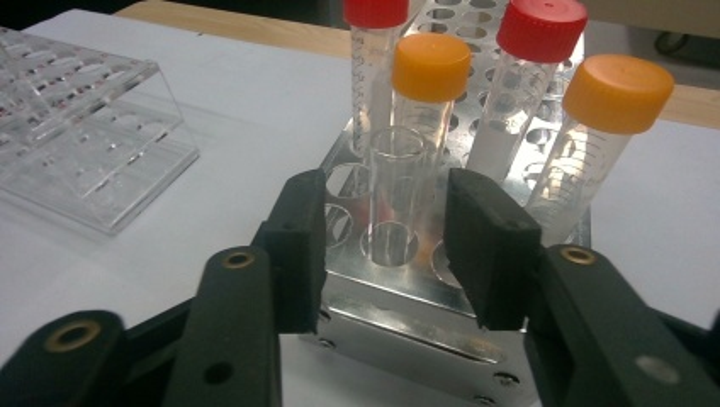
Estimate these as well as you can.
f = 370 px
Question: what depth is the spot at pixel 296,43 at
Report lengths in centimeters.
Answer: about 42.8 cm

Question: Tell me the distance from the viewpoint to the spot at pixel 461,111. Report lengths in centimeters.
Answer: about 17.0 cm

Question: i need the depth for the spot at pixel 421,107
Report lengths in centimeters.
Answer: about 10.2 cm

Question: From the spot at pixel 279,60, how far is the spot at pixel 421,107? Report lengths in centimeters.
Answer: about 29.6 cm

